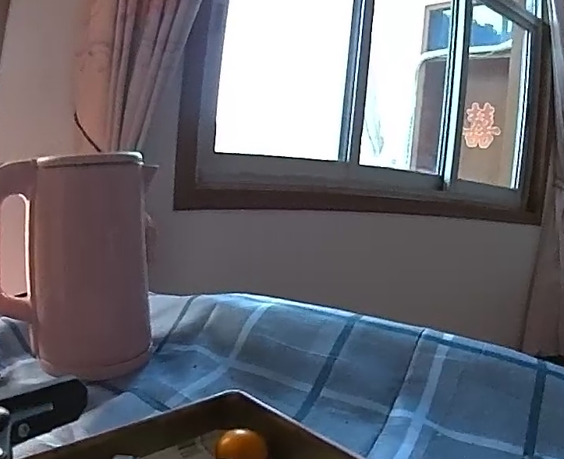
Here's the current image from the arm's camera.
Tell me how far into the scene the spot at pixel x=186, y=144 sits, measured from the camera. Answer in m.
1.25 meters
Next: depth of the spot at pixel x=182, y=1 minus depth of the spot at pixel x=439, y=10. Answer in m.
-0.76 meters
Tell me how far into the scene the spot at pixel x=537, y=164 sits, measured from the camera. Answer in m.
2.19 meters
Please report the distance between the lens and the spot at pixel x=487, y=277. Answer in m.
2.08 meters
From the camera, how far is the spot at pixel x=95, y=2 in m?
0.99 meters
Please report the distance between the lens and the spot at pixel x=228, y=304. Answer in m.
0.56 meters
